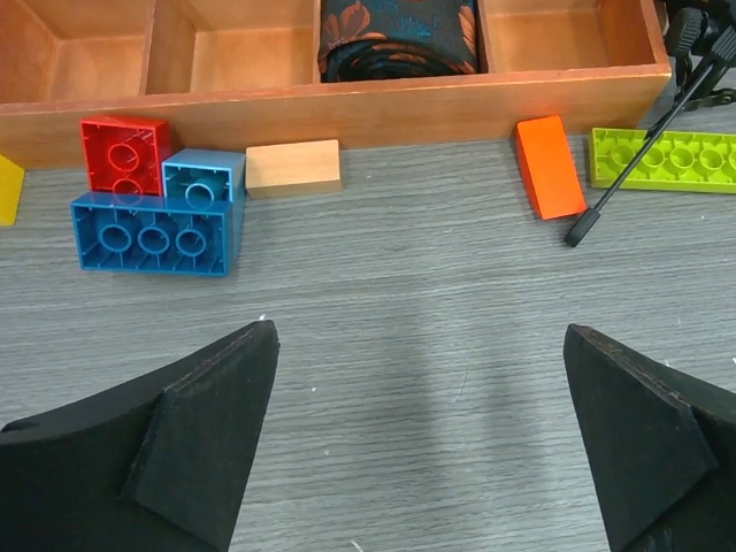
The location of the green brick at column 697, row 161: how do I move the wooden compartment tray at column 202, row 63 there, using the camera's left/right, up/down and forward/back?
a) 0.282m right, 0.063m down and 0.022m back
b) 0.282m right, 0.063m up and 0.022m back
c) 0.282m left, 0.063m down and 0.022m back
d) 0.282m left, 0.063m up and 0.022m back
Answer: a
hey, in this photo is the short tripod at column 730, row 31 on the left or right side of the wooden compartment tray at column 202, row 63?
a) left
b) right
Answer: b
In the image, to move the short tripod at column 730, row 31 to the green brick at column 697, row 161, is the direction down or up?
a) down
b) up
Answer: a
